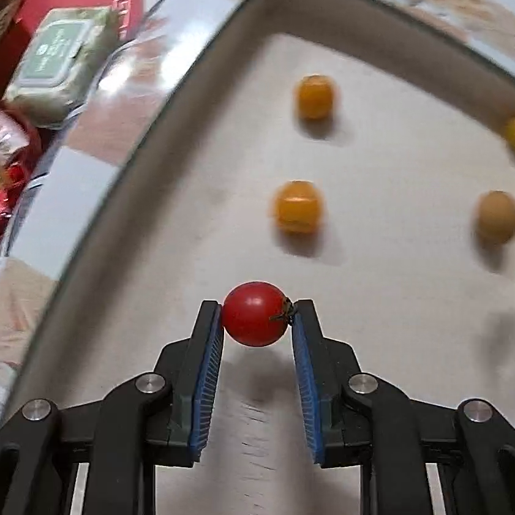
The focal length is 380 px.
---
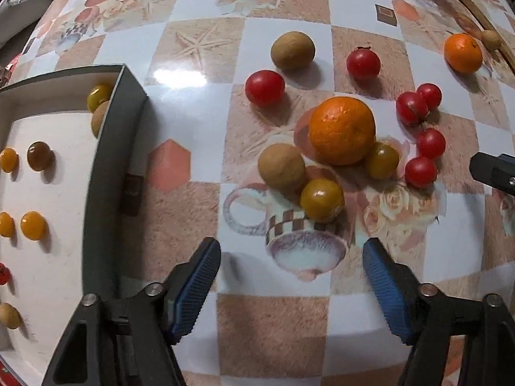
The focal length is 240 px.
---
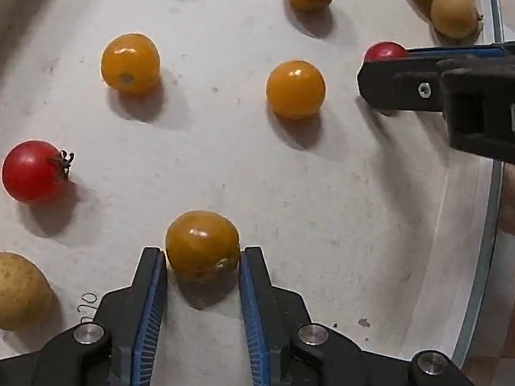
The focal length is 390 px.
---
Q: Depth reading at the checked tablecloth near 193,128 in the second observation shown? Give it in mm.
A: About 137 mm.
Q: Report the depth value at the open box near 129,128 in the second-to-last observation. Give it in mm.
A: It's 123 mm away.
